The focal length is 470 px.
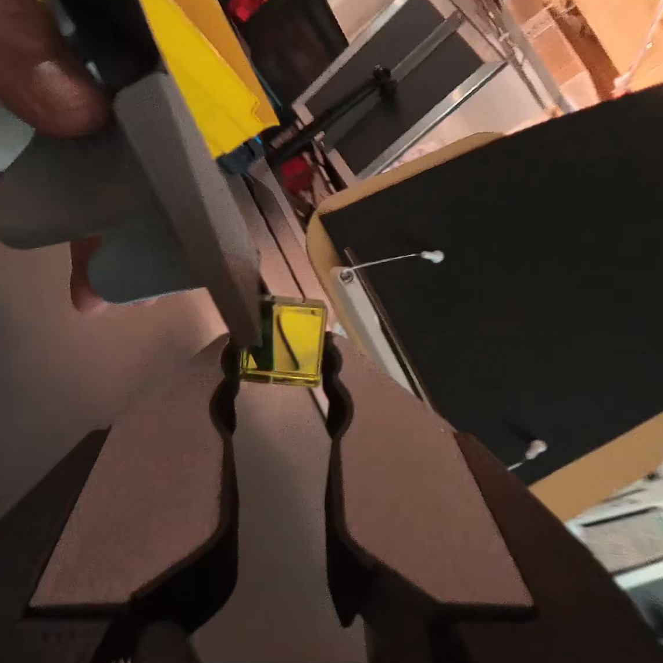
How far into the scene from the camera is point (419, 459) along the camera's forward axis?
8.8cm

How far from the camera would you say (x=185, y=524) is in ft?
0.23

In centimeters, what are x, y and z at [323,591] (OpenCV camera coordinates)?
(-0.7, 17.4, 29.3)

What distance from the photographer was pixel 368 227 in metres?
0.43

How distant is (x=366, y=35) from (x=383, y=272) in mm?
706

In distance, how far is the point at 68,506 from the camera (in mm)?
70

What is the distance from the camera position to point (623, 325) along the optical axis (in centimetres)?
46.3

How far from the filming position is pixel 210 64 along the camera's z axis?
0.33 metres

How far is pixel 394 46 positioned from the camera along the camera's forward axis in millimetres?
909

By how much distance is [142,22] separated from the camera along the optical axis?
0.359 ft

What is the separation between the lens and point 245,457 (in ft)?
0.96

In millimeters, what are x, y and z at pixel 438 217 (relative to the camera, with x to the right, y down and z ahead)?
(91, -97, 445)

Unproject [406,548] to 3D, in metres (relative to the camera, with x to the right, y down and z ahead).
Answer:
(0.011, 0.033, 0.069)
